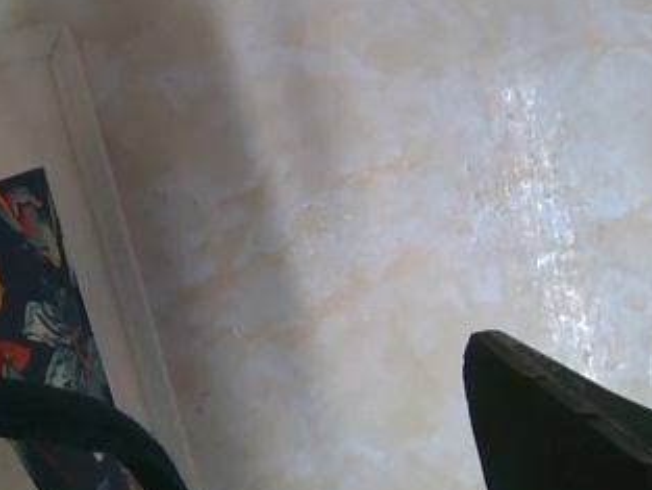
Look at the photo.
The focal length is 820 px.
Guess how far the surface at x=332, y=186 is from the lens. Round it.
34 cm

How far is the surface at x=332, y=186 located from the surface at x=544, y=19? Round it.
10 cm

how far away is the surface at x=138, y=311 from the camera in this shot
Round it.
35 cm

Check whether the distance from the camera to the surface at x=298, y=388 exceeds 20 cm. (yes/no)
yes

